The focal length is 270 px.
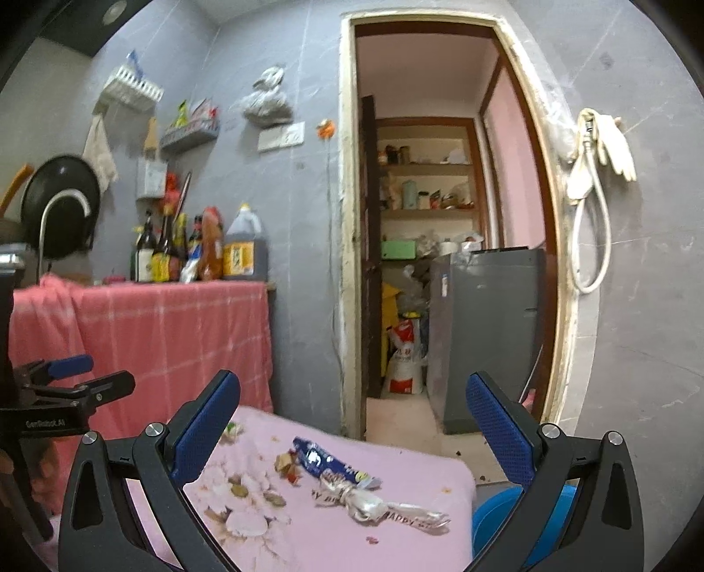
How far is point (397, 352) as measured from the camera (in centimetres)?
162.8

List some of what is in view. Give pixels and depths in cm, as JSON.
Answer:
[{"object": "crumpled silver wrapper", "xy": [378, 507], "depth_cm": 22.5}, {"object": "counter carrying bottles", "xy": [183, 315], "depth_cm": 42.8}, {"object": "open doorway", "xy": [423, 264], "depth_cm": 165.0}, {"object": "blue snack wrapper", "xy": [328, 463], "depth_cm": 32.7}, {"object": "pink checked cloth", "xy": [167, 334], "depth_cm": 38.6}]

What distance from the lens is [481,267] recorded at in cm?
102.5

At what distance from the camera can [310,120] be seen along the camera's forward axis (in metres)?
0.765

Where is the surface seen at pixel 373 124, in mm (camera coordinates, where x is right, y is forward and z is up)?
(161, 1547, 1127)

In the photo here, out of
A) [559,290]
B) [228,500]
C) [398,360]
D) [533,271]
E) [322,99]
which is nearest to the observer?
[228,500]

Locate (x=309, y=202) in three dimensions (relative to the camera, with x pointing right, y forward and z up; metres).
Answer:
(-0.121, 0.781, 0.275)

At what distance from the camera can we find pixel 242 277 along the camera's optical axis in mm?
742

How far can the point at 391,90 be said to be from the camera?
5.575ft

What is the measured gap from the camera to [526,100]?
0.650m

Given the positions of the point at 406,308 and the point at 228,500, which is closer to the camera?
the point at 228,500

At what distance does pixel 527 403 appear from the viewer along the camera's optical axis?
0.941m

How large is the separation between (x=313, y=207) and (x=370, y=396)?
121.6cm

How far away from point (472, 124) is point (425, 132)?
1.334 feet

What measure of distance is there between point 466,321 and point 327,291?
622mm

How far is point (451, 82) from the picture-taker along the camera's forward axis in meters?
1.477

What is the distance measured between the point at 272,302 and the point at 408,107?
1.990 metres

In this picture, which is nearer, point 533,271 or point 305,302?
point 305,302
